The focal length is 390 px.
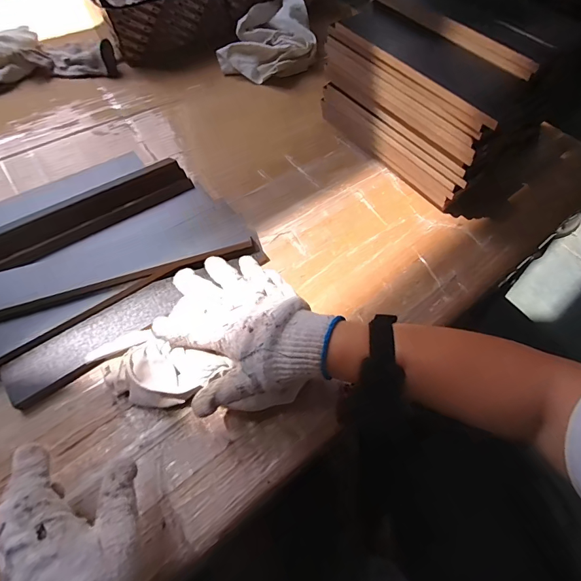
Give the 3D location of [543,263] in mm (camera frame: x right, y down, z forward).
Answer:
(1036, -113, 1459)

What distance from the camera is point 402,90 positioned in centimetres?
47.6

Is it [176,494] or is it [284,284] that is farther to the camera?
[284,284]

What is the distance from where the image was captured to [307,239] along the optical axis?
1.745 ft

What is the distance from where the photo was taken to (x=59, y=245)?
522mm

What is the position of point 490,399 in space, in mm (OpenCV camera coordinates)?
(164, 86, 314)

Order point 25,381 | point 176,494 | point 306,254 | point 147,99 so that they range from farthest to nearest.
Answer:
point 147,99
point 306,254
point 25,381
point 176,494

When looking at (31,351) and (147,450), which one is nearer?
(147,450)

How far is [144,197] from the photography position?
1.798 ft

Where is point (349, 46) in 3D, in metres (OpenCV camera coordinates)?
(0.085, -0.354, 0.508)

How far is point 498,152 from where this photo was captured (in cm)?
53.0

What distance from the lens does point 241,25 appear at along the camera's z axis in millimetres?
737

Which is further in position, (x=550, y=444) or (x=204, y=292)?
(x=204, y=292)

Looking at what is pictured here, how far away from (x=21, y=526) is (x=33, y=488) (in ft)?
0.07

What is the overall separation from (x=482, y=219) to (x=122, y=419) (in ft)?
1.66

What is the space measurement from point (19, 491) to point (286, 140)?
0.52m

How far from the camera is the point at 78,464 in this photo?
1.408 feet

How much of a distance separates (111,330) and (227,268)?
0.487 ft

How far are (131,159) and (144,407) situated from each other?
0.37 meters

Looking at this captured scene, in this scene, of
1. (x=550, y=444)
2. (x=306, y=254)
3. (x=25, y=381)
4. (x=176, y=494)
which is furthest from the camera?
(x=306, y=254)

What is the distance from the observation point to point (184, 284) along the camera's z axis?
41.5cm

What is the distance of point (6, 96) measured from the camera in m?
0.73

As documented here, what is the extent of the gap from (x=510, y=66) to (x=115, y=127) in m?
0.62
